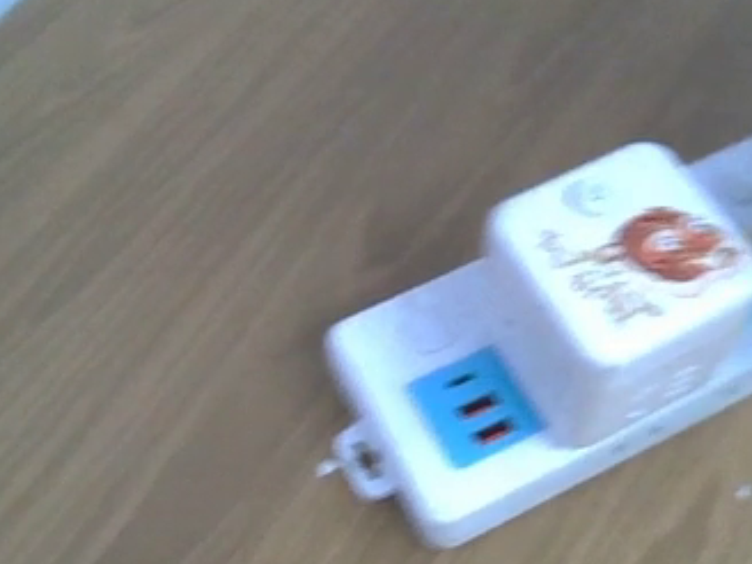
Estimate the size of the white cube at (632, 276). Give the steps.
Physical size ≈ 7.3 cm
Edge pixels: (500, 350), (729, 224)
Size in pixels = √((729 − 500)² + (350 − 224)²) = 261 px
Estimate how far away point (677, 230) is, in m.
0.23
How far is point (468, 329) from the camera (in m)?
0.29
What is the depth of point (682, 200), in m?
0.24
